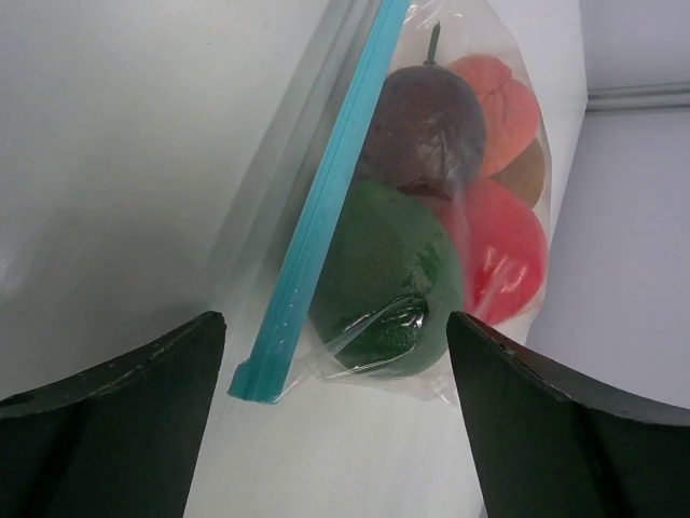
the green fruit @ (391, 267) sideways correction	right 2 cm
lateral correction for the red fruit @ (497, 234)	right
fingertips to the teal zip strip @ (260, 378)	3 cm
